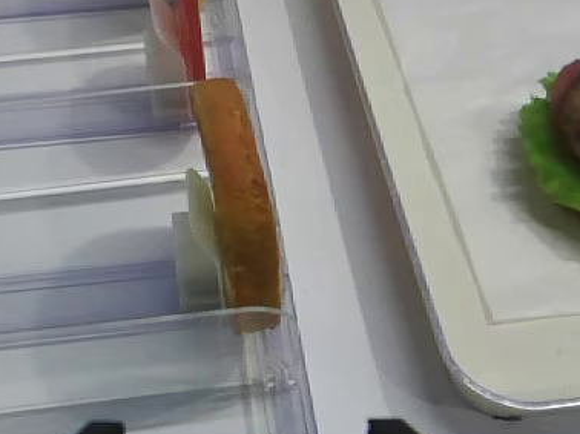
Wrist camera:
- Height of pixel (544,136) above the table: 23 mm
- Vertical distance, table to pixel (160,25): 57 mm
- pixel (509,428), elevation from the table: 0 mm
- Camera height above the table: 280 mm
